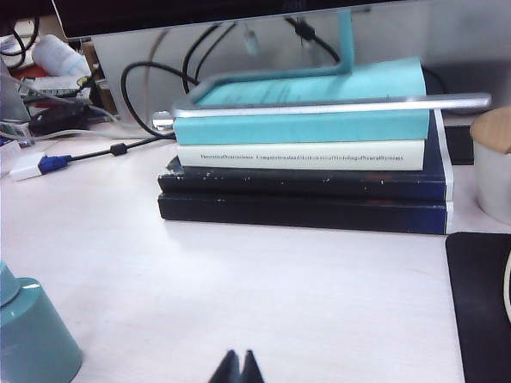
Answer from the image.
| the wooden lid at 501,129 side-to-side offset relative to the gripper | Right 19 cm |
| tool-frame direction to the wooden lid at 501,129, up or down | Down |
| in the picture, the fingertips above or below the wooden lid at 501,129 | Below |
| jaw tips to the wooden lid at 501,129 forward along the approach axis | 26 cm |
